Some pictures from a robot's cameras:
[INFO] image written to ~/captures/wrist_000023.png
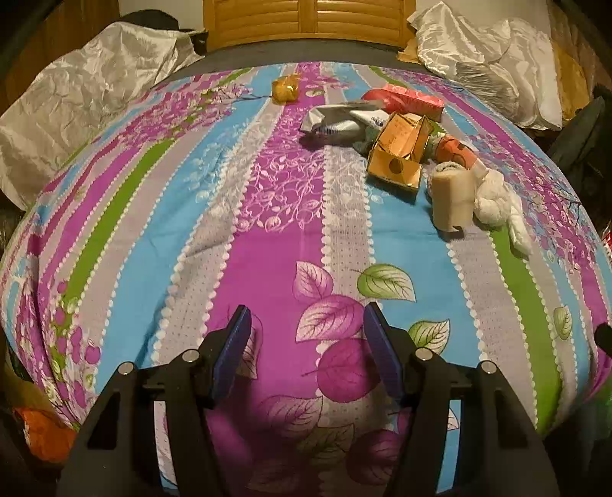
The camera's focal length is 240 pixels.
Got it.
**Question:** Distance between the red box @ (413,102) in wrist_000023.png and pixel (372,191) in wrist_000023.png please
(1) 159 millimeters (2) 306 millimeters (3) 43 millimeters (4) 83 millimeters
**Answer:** 2

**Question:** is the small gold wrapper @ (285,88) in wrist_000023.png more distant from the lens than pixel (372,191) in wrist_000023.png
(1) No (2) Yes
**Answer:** 2

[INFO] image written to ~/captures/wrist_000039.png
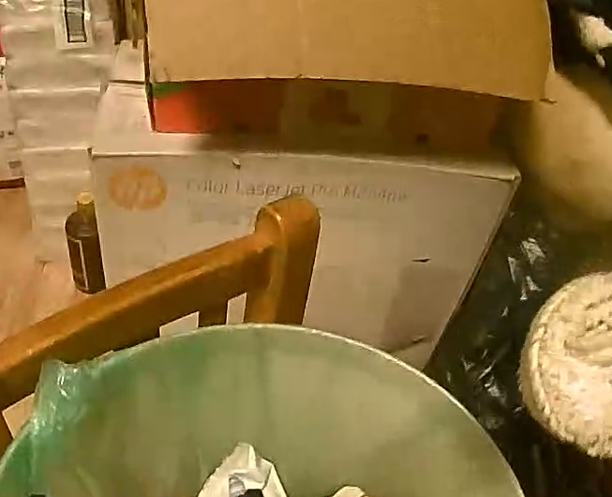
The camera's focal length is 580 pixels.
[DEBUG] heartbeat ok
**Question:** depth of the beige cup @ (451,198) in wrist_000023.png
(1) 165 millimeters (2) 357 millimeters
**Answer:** 1

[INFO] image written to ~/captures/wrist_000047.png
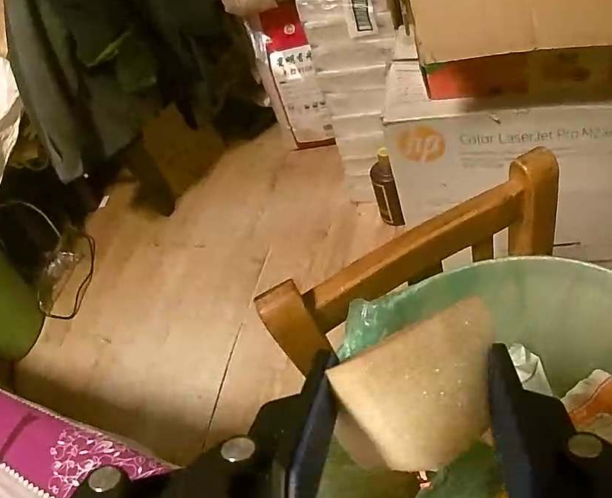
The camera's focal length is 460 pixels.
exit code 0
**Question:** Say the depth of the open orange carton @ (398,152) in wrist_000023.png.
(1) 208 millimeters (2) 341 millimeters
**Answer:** 1

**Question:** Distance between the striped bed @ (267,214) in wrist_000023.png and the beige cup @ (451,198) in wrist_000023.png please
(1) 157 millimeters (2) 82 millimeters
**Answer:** 1

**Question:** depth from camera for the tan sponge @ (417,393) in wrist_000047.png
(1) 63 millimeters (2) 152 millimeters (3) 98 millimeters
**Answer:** 3

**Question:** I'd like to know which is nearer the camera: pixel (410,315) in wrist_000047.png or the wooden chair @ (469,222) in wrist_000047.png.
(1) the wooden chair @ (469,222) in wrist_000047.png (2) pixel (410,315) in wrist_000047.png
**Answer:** 2

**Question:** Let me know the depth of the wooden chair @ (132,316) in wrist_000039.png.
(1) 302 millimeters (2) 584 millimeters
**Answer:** 1

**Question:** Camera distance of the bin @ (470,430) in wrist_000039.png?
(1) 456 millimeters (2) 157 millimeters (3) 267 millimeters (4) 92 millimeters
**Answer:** 3

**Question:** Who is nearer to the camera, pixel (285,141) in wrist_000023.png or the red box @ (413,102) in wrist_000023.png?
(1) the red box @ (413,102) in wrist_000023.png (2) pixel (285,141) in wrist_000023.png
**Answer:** 2

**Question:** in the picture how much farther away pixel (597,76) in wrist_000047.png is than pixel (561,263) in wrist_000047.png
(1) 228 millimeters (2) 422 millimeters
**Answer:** 1

